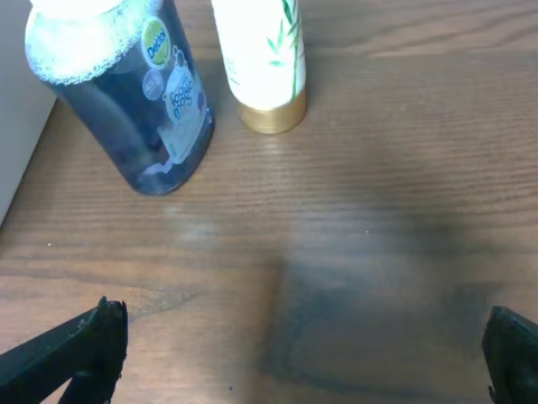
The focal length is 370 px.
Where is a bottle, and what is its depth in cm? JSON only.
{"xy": [109, 56], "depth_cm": 15.1}
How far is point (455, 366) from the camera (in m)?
0.17
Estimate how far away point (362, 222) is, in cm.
20.7
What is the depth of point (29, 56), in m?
0.15
